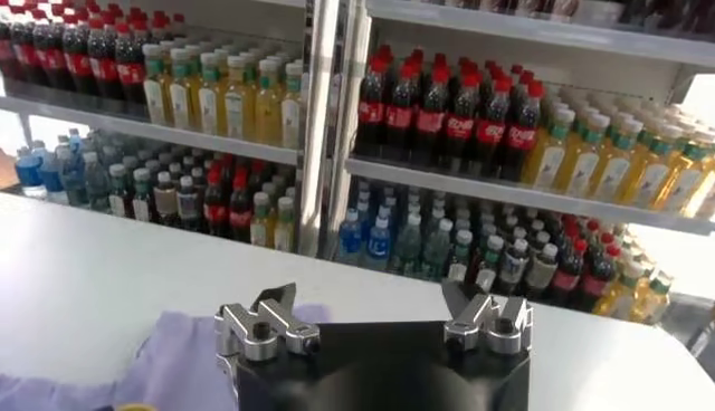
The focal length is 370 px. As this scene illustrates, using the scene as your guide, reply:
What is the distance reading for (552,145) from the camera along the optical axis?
2.722 feet

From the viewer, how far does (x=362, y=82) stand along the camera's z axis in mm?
836

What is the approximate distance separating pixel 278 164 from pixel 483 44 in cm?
70.5

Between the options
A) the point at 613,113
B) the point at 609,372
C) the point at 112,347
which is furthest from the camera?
the point at 613,113

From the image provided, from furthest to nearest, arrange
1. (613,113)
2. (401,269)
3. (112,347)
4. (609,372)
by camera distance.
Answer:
(401,269) → (613,113) → (609,372) → (112,347)

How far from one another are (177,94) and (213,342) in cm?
80.9

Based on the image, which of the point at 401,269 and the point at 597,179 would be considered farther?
the point at 401,269

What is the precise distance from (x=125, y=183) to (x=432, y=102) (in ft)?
2.918

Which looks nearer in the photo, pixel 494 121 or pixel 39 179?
pixel 494 121

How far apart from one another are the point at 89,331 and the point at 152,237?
0.134 meters

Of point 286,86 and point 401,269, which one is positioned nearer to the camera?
point 286,86

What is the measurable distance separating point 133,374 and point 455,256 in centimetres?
81.9

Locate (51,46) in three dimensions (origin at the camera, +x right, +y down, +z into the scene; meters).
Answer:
(-0.773, -0.408, 0.917)

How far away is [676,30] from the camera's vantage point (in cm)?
74.5

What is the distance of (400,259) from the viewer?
101.4 cm

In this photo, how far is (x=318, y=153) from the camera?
80.2 cm

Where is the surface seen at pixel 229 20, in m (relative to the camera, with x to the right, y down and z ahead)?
(-0.412, -0.589, 1.145)

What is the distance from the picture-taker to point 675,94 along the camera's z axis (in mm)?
1052

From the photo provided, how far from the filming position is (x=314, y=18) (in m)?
0.684

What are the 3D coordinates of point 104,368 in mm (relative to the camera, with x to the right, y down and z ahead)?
(-189, 116, 270)

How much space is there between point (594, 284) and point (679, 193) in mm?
277

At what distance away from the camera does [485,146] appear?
33.87 inches

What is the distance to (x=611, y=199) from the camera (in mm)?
862
